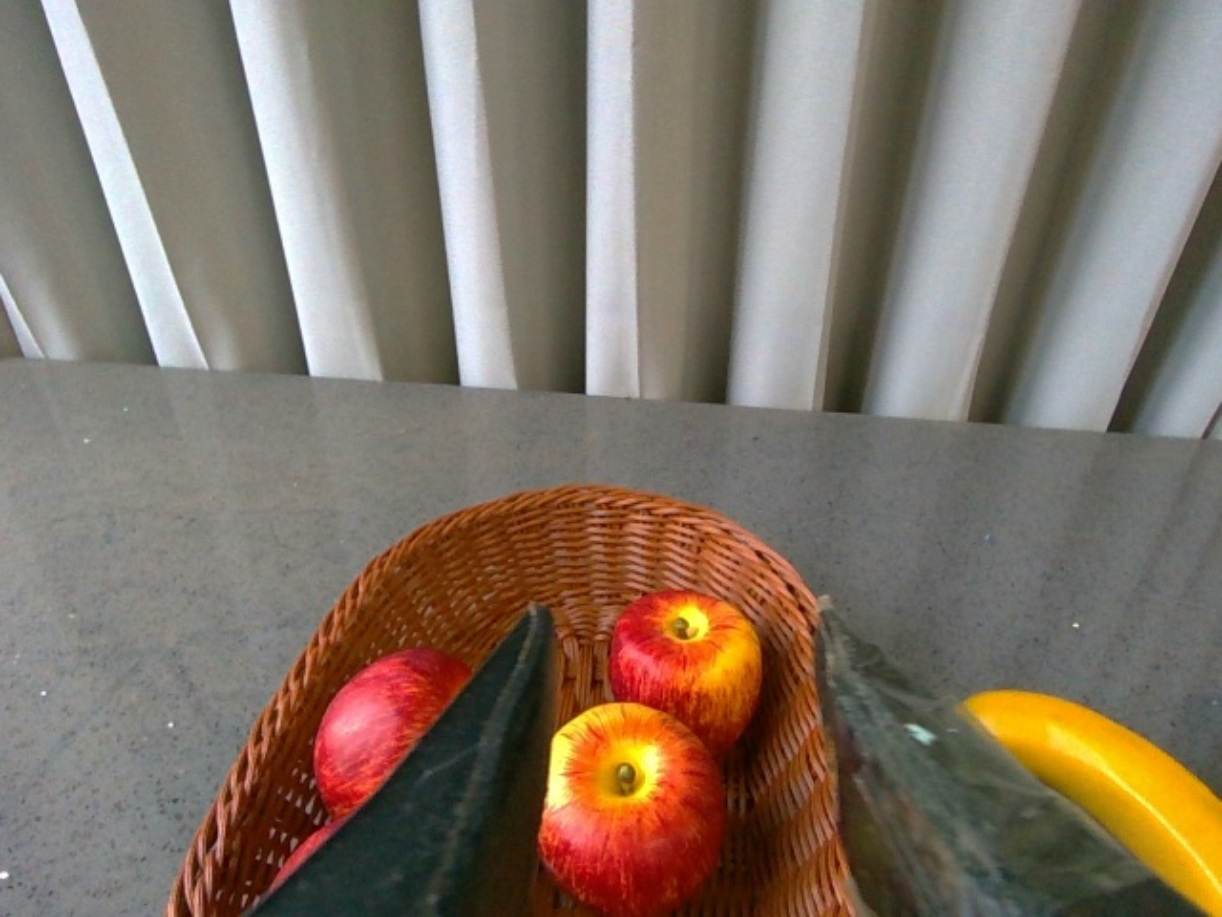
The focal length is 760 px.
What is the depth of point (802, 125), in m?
0.55
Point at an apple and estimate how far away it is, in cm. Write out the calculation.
Location: (684, 648)
Opposite edges: (618, 619), (757, 699)
Size in pixels = √((757 - 618)² + (699 - 619)²) = 160 px
Real size ≈ 6.9 cm
Depth = focal length · real size / size in pixels = 760 · 6.9 / 160 = 32.8 cm
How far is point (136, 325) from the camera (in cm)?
75.6
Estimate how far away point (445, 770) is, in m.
0.07
